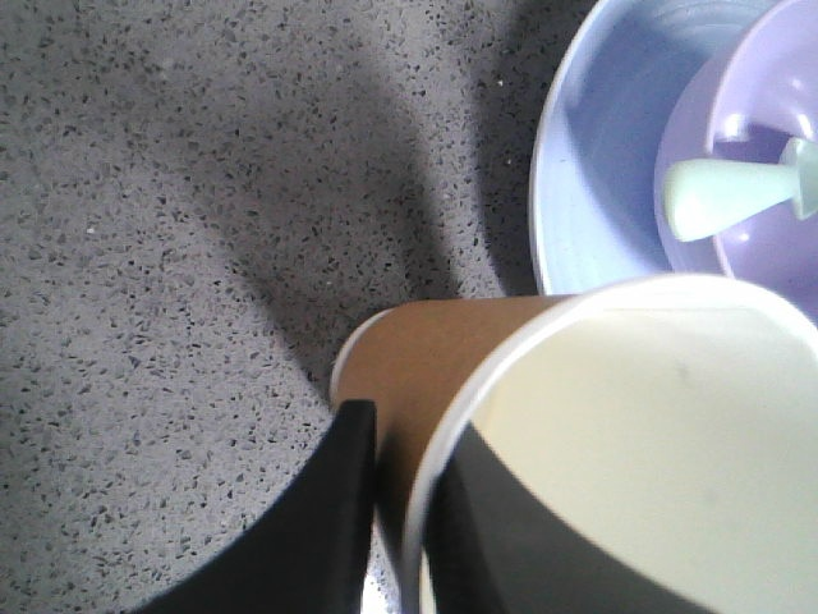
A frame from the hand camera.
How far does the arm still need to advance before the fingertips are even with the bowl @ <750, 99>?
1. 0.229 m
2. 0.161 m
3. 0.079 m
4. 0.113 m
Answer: 2
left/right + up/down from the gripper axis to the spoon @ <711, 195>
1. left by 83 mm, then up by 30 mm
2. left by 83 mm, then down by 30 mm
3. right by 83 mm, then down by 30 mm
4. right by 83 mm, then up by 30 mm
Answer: 4
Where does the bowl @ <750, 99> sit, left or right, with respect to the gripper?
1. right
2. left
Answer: 1
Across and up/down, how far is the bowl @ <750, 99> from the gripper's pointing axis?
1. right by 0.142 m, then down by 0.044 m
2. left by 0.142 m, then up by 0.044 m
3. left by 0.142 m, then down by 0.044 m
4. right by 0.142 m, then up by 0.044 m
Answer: 4
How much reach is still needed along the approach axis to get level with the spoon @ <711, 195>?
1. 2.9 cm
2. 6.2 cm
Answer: 2
